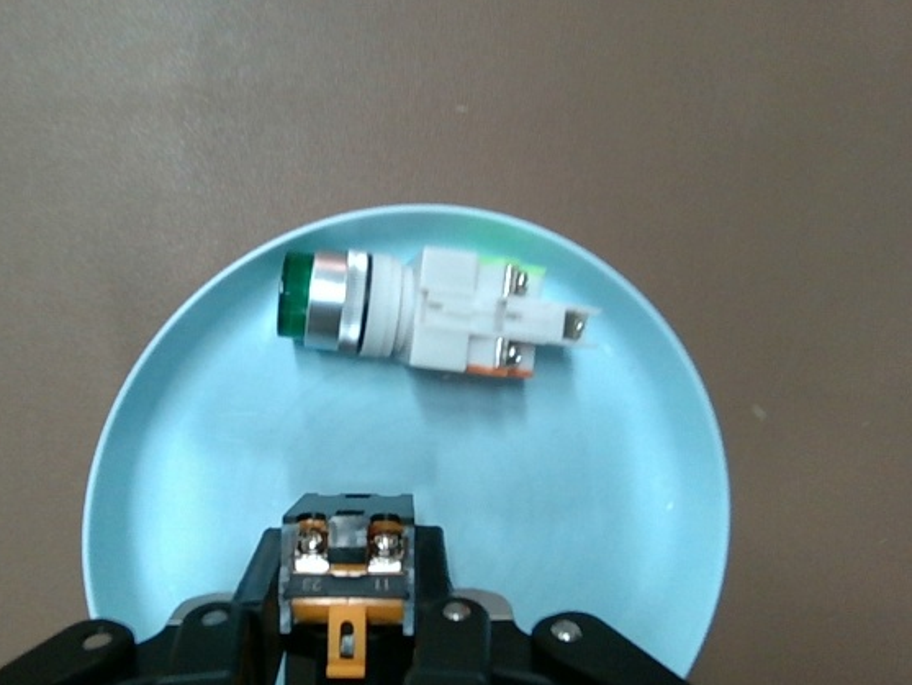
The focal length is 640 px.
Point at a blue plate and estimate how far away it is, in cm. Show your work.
Pixel: (572, 482)
Edges: (112, 410), (722, 450)
Apparent span = √((722 - 112)² + (450 - 410)²) = 611 px
True span ≈ 17.6 cm
Depth = focal length · true span / apparent span = 640 · 17.6 / 611 = 18.4 cm
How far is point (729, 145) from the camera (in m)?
0.206
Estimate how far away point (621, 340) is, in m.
0.195
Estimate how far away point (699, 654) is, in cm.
21.0
